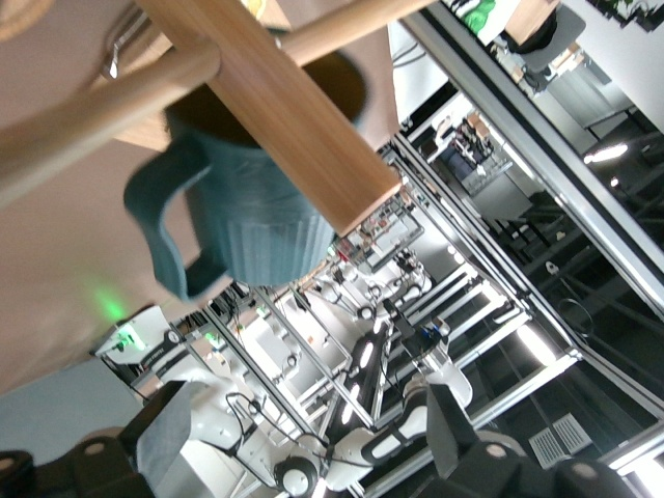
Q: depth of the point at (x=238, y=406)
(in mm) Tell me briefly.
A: The estimated depth of the point at (x=238, y=406) from the camera is 1168 millimetres.
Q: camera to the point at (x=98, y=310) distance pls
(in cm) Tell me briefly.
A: The distance between the lens and the point at (x=98, y=310) is 92.4 centimetres.
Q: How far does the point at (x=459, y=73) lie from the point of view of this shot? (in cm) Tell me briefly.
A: From where the picture was taken, the point at (x=459, y=73) is about 48.2 centimetres away.
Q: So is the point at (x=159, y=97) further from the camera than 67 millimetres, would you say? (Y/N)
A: Y.
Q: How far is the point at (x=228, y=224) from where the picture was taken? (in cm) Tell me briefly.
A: The point at (x=228, y=224) is at a depth of 16.6 centimetres.
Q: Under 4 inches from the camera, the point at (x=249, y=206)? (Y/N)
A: N.
